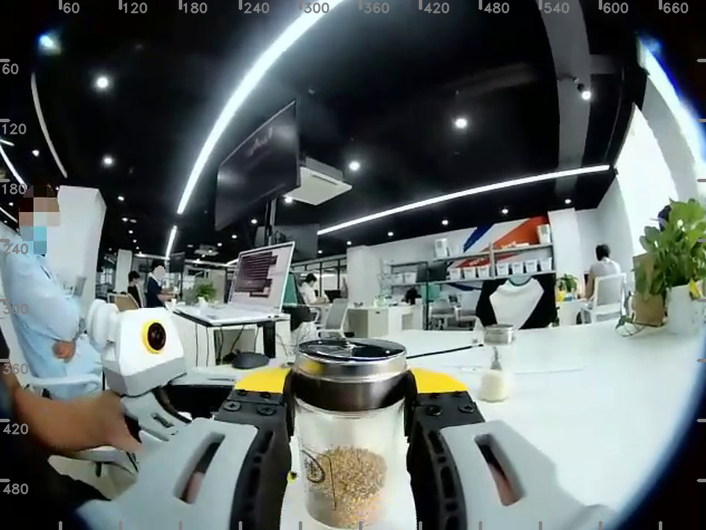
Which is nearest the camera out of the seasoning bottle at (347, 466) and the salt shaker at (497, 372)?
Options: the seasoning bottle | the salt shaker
the seasoning bottle

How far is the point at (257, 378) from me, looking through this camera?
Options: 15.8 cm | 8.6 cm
8.6 cm

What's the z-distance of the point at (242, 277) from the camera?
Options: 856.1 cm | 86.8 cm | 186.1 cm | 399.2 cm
86.8 cm

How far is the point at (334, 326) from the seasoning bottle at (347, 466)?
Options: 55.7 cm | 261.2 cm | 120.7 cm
261.2 cm

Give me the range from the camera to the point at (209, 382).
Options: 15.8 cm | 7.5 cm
15.8 cm

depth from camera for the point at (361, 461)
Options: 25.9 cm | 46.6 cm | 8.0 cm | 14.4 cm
8.0 cm

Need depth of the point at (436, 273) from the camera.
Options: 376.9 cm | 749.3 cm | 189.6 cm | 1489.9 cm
376.9 cm

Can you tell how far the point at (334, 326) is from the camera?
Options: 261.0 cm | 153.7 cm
261.0 cm

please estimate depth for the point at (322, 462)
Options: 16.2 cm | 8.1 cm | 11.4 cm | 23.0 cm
8.1 cm

